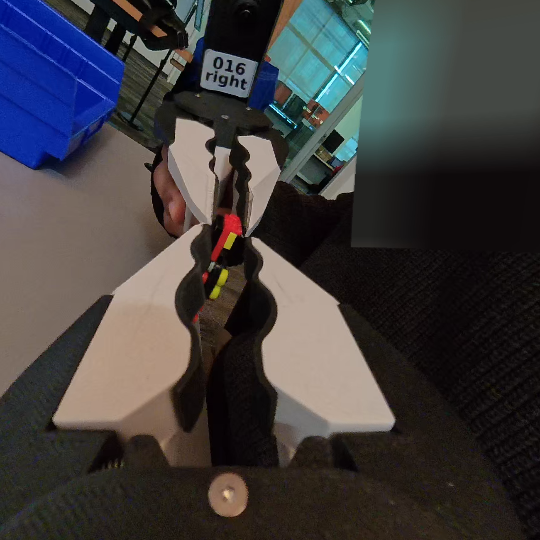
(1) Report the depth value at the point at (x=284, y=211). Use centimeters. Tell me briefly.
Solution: The distance between the lens and the point at (x=284, y=211) is 37.2 cm.
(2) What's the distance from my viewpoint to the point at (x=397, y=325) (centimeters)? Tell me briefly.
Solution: The distance from the camera to the point at (x=397, y=325) is 22.3 cm.
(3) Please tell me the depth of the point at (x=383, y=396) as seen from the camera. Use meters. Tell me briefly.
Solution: The range from the camera to the point at (x=383, y=396) is 0.072 m.
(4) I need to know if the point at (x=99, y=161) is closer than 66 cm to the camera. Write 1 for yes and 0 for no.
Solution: 1
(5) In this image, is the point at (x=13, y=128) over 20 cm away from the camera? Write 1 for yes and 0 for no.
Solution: 1
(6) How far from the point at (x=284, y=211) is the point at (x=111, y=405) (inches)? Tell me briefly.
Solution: The distance separating the point at (x=111, y=405) and the point at (x=284, y=211) is roughly 12.8 in.
